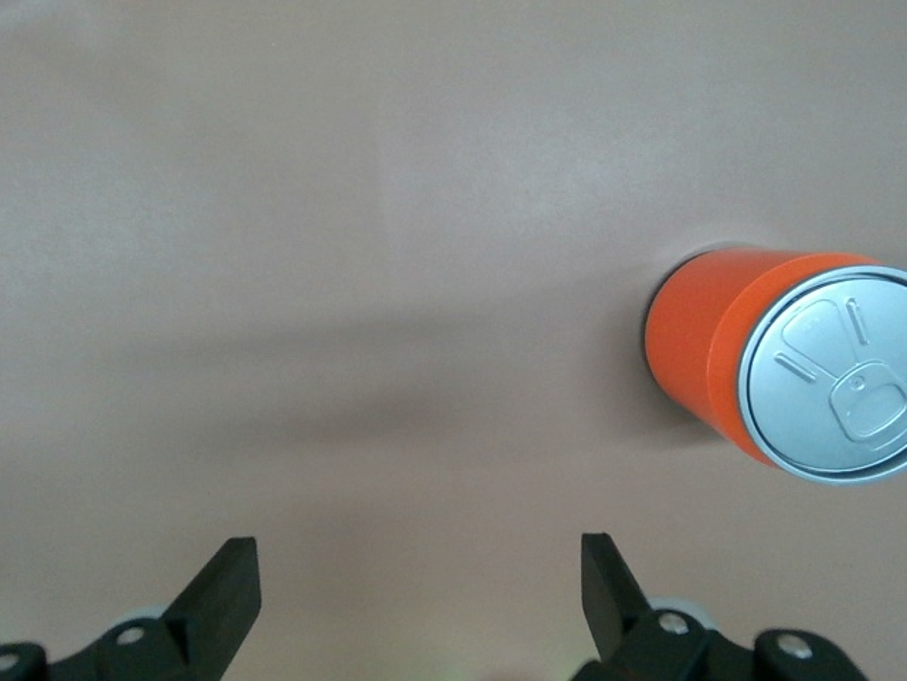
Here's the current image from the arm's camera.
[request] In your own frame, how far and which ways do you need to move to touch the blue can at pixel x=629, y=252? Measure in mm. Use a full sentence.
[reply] I'd need a view that shows the blue can, and this one doesn't.
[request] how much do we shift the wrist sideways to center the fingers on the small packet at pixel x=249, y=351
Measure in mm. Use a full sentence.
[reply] I can't find the small packet in this picture.
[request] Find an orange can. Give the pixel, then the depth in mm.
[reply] x=771, y=362, 398 millimeters
